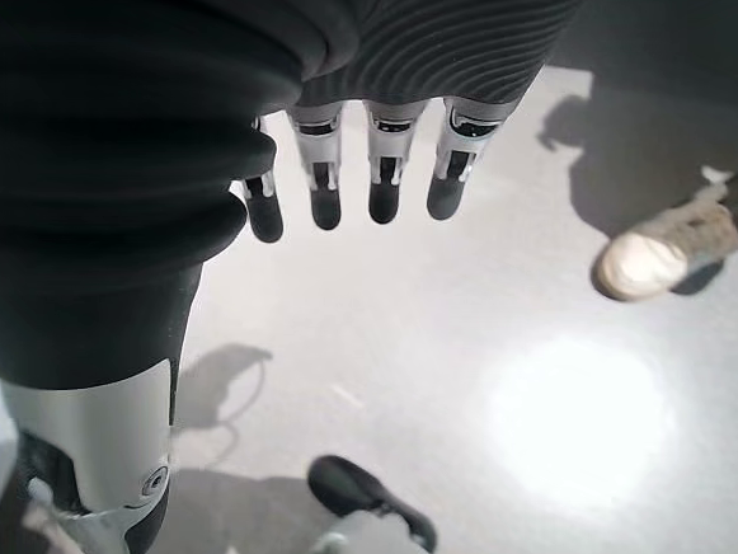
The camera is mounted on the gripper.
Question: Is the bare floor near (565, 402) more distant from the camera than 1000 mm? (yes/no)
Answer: No.

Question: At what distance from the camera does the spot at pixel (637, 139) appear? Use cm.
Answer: 66.3 cm.

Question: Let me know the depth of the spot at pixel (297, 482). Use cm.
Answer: 57.5 cm.

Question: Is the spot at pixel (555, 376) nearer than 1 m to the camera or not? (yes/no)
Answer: Yes.

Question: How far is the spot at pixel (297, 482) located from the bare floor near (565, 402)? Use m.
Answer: 0.404 m.

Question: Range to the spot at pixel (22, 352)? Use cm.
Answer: 4.8 cm.

